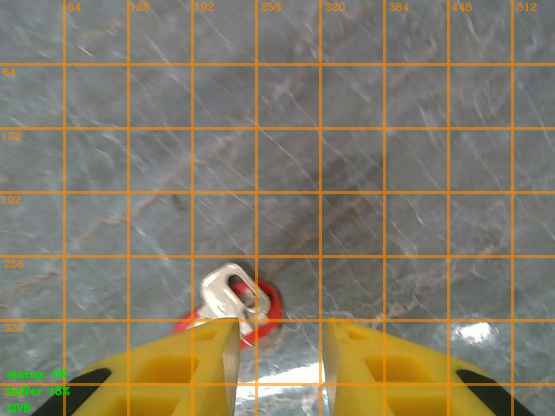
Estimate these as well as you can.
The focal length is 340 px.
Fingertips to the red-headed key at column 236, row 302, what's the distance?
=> ~1.4in
